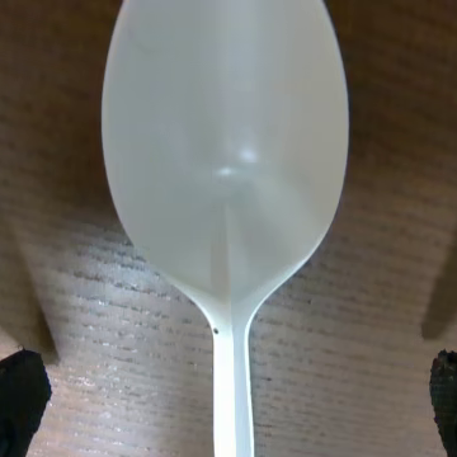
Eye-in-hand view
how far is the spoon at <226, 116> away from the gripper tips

59 mm

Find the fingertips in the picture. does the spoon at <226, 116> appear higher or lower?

higher

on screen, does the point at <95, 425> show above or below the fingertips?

below

